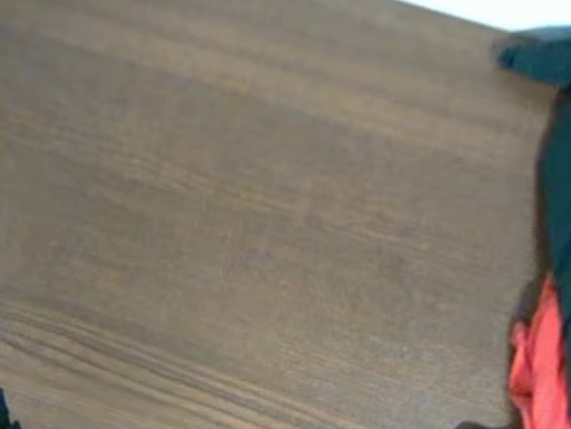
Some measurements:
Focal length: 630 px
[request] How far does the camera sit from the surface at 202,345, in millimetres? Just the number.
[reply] 495
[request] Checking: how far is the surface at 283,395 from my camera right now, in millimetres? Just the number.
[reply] 486
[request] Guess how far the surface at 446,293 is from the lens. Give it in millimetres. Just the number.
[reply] 516
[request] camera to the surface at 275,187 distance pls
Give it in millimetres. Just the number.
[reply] 540
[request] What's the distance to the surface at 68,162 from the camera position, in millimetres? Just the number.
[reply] 538
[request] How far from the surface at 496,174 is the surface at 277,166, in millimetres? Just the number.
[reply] 196
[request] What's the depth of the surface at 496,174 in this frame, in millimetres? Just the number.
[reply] 553
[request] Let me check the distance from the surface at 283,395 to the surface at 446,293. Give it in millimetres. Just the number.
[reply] 157
